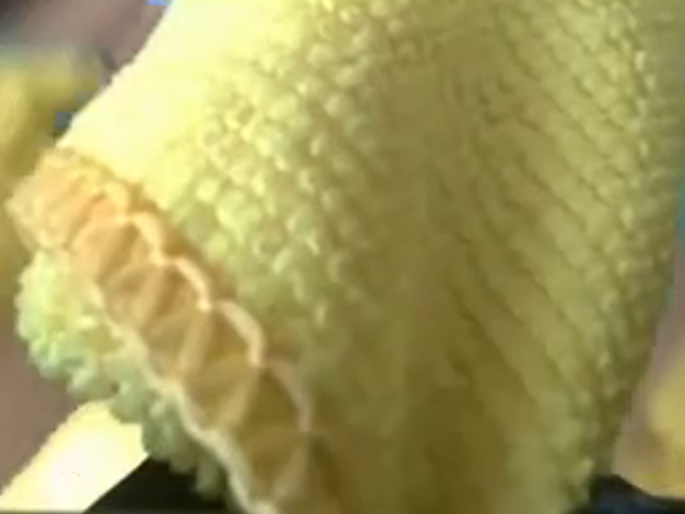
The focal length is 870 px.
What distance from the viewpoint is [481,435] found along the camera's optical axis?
0.073m

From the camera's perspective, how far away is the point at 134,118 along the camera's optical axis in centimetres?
8.3

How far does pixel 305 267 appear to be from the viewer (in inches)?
2.86

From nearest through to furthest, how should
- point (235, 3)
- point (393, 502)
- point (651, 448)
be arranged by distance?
point (393, 502) < point (235, 3) < point (651, 448)

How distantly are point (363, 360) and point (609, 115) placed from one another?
0.137 ft

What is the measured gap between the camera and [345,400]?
0.230 feet

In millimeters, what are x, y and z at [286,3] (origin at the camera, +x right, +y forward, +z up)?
(-6, 90, 27)

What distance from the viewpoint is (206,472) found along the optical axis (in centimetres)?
6.4

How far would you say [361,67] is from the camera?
0.084 meters

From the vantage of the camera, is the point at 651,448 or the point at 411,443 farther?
the point at 651,448

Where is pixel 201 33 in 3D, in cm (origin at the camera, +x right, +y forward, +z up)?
(-1.5, 9.0, 2.4)

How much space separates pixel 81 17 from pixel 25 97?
0.605 ft

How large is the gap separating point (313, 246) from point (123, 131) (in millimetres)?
23

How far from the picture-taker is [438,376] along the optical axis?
0.252 feet

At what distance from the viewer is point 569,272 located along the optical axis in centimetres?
8.4

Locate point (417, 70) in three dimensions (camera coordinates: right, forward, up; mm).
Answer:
(7, 88, 19)

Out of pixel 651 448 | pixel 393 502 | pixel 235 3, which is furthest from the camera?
pixel 651 448

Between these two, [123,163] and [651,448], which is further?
[651,448]

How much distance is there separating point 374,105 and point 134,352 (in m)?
0.033

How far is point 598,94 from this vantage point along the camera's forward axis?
3.75 inches
